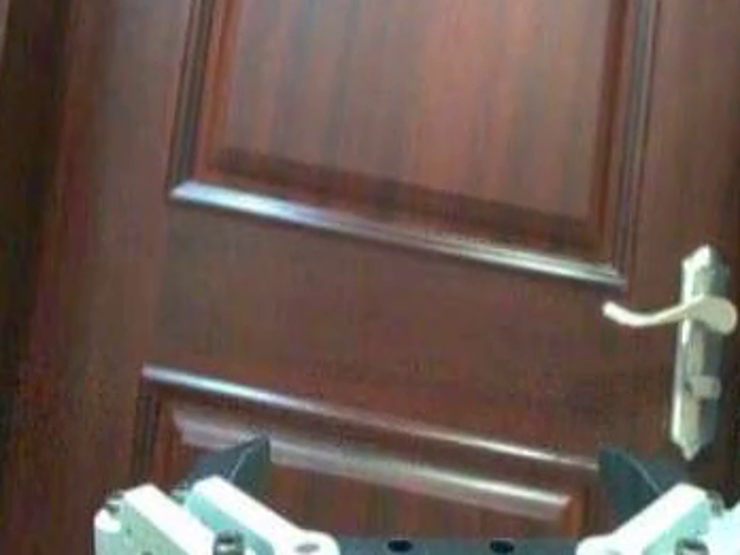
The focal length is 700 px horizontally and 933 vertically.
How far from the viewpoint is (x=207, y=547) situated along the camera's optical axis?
0.145 metres

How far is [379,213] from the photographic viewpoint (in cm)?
65.1

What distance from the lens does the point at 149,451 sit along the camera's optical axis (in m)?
0.659

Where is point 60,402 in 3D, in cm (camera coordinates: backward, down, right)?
(-66.3, 8.8, -28.8)

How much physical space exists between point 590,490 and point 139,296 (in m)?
0.442

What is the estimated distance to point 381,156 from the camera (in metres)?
0.652

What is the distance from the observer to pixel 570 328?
0.637 meters

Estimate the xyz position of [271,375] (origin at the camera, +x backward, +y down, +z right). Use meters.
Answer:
(-0.654, 0.068, -0.090)

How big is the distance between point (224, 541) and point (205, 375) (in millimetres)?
528

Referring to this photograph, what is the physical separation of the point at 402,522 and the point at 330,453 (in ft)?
0.267

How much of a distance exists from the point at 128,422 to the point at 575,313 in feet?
1.396

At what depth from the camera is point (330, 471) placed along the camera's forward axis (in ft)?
2.131

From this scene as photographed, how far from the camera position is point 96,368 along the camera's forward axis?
26.08 inches

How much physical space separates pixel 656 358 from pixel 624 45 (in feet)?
0.735

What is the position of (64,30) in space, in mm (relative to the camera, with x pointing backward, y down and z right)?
(-651, -174, -285)

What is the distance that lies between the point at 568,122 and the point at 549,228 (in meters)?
0.079

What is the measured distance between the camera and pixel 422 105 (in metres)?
0.650

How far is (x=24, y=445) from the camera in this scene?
0.661 m
